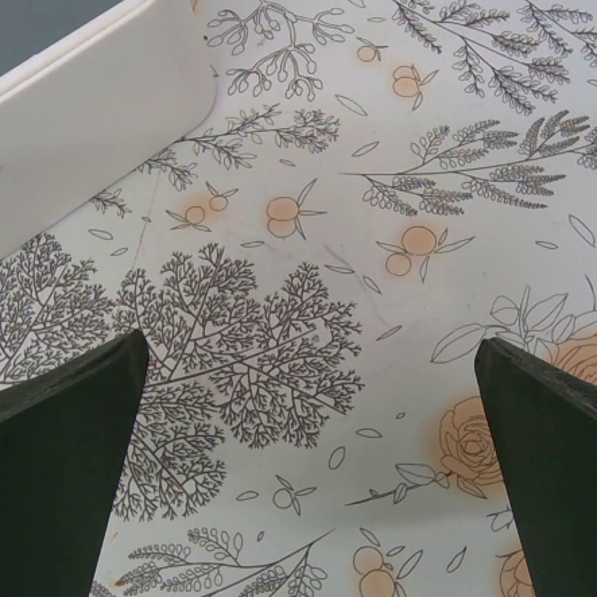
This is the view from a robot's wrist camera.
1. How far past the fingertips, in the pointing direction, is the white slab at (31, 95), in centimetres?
around 4.0 cm
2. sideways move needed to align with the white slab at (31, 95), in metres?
0.071 m left
